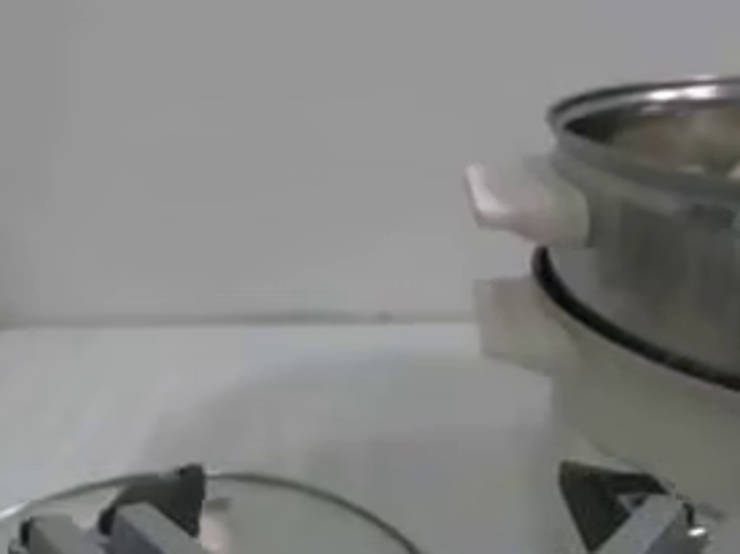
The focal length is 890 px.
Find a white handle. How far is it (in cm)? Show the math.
Pixel: (526, 203)
Edges: (469, 201), (585, 201)
Size in the image = 585 - 469 = 116 px
Real size ≈ 4.7 cm
Distance from the camera = focal length × real size / size in the image = 890 × 4.7 / 116 = 36.1 cm
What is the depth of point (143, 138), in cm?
68.5
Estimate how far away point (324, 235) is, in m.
0.709
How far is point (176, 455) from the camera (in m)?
0.546
